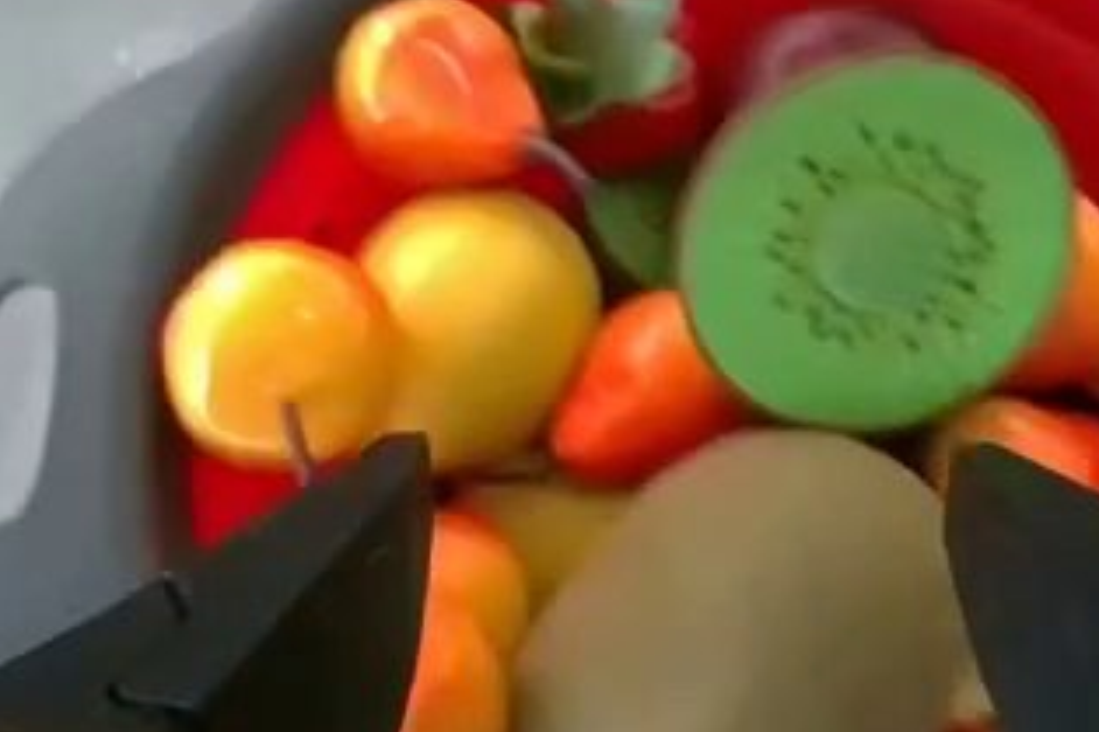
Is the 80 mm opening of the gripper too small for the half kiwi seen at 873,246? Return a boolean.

False

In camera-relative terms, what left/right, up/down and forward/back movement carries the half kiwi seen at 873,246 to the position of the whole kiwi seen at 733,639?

Left by 19 mm / down by 45 mm / back by 14 mm.

